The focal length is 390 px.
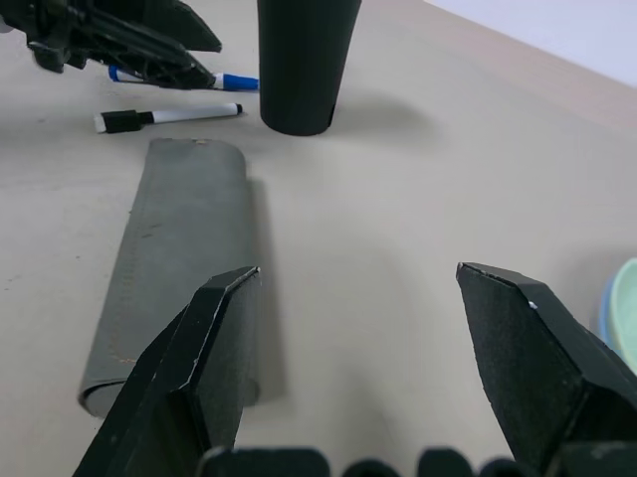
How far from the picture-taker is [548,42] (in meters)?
0.555

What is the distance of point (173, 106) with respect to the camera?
31.3 cm

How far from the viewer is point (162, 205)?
0.191 m

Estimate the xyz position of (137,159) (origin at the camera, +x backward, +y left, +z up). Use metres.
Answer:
(-0.261, 0.117, 0.052)

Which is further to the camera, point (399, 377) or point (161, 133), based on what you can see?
point (161, 133)

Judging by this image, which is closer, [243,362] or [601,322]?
[243,362]

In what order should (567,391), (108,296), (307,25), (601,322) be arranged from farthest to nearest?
(307,25), (601,322), (108,296), (567,391)

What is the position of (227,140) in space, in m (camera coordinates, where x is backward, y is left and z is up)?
(-0.289, 0.063, 0.072)

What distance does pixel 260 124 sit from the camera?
12.22 inches

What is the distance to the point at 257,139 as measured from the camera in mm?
295

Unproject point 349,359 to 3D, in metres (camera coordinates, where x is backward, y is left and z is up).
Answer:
(-0.178, -0.017, -0.055)

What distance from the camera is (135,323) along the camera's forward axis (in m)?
0.144

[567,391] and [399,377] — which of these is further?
[399,377]

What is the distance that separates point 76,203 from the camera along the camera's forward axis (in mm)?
229

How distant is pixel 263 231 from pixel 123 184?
9.5 centimetres

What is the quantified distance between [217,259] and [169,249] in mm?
21

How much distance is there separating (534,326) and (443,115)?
1.076 feet

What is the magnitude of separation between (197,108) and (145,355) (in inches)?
10.80

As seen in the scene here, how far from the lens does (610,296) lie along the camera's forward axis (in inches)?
7.54

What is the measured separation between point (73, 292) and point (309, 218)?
131mm

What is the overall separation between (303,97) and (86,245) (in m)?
0.167

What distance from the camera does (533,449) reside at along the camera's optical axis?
0.069 m

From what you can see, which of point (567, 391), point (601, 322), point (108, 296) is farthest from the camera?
point (601, 322)
